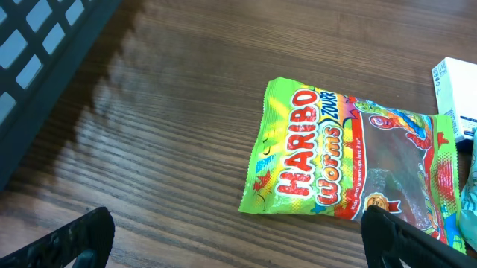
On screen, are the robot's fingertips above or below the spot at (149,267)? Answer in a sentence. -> In the 2D image, the robot's fingertips are above the spot at (149,267).
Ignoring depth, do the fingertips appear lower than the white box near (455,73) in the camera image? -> Yep.
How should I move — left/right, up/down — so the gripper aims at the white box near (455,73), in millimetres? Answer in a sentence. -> The planar move that aligns the end effector with the white box is 232mm to the right and 18mm up.
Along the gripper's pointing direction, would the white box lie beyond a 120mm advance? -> Yep.
